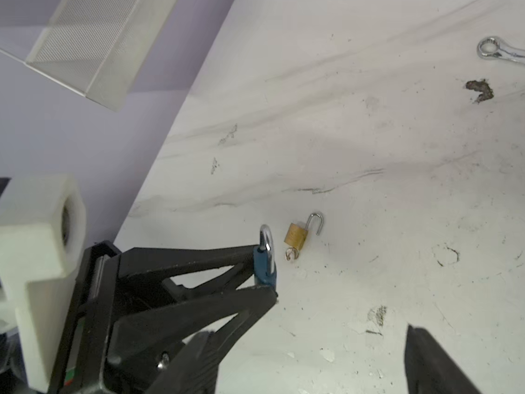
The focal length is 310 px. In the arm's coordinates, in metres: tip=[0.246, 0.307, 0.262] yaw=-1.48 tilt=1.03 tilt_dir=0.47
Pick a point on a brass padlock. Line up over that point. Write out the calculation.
Brass padlock: pixel (295, 238)
Going straight down, the gripper lands at: (446, 333)
Error right in the picture ≈ -0.153 m
Error up in the picture ≈ 0.098 m
Picture right, in the arm's axes = (cos(yaw), sin(yaw)) = (cos(-1.48), sin(-1.48)) = (0.091, -0.996)
Picture up, in the arm's axes = (-sin(yaw), cos(yaw)) = (0.996, 0.091)
Move = error right · picture right + error up · picture up = -0.153 · (0.091, -0.996) + 0.098 · (0.996, 0.091) = (0.084, 0.161) m
Target = tip + move = (0.246, 0.307) + (0.084, 0.161) = (0.330, 0.468) m
Length of the move = √(0.084² + 0.161²) = 0.182 m
Lined up already (within 0.02 m)? 0.182 ≥ 0.02, so no
